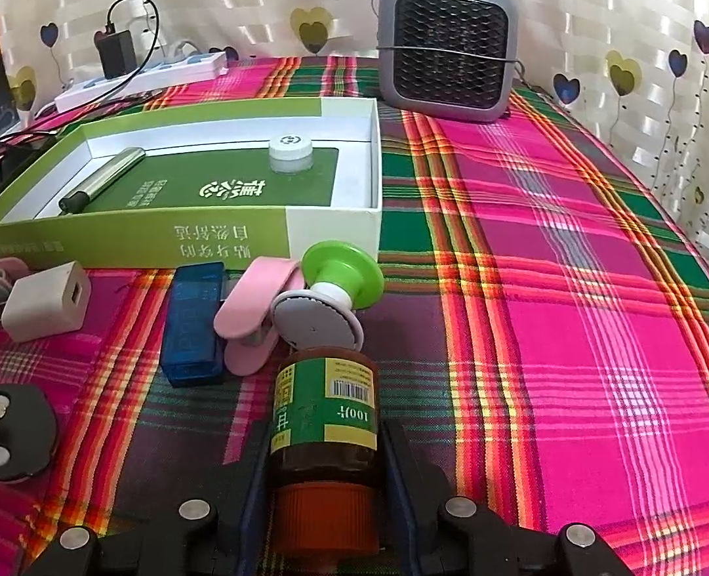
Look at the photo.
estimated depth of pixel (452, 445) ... 5 inches.
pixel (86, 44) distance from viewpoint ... 18 inches.
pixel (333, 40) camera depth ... 20 inches.
